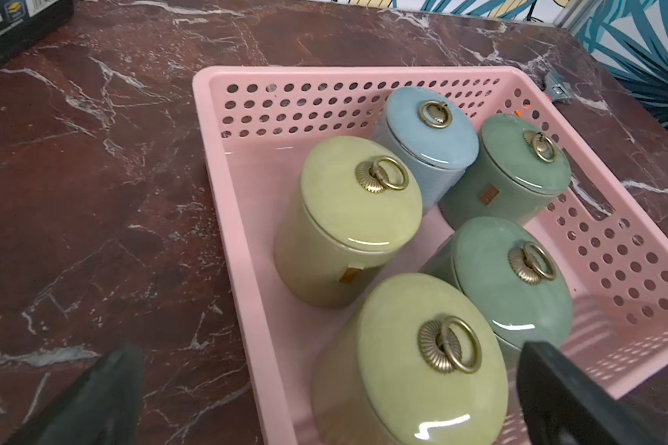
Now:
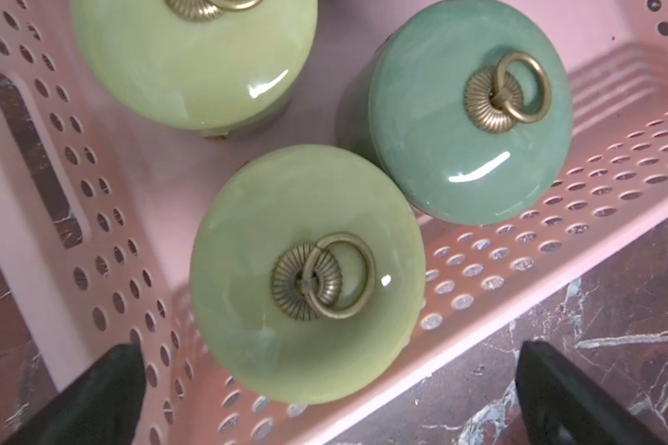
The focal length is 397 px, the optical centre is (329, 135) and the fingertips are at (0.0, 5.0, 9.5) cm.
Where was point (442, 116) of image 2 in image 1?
[498, 268]
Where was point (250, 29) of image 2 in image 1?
[399, 199]
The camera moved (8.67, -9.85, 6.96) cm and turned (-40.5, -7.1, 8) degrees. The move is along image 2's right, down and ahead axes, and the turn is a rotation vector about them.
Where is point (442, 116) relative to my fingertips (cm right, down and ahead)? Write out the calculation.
Same point in image 1: (498, 268)
Lens distortion: small, but non-square pixels can throw off triangulation
Estimated depth ≈ 13.6 cm
Right of the camera = (x - centre x) × depth / focal length = (442 - 329) × 13.6 / 397 = 3.9 cm
Down from the camera = (y - centre y) × depth / focal length = (116 - 135) × 13.6 / 397 = -0.7 cm
From the fingertips = (right, down, depth) - fingertips = (3.9, -0.7, 13.6) - (0.0, 5.0, 9.5) = (3.9, -5.7, 4.1) cm
Is that point where the fingertips would close? no
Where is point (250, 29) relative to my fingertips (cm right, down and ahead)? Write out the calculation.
Same point in image 1: (399, 199)
Lens distortion: small
With the camera's turn undone = (399, 199) rotated by (40.5, 7.1, -8) degrees = (457, -128)
Parallax in x = 457 - 250 = 207 px
Pixels from centre = 457 - 329 = 128 px
Depth = (focal length × move right - pixels from centre × move ahead) / parallax = (397 × 8.67 - 128 × 6.96) / 207 = (3441.99 - 890.88) / 207 = 2551.11 / 207 = 12.3 cm
Right of the camera ≈ -2.4 cm
Down from the camera ≈ -3.1 cm
From the fingertips = (right, down, depth) - fingertips = (-2.4, -3.1, 12.3) - (0.0, 5.0, 9.5) = (-2.4, -8.1, 2.8) cm
Is that point where the fingertips would close? no
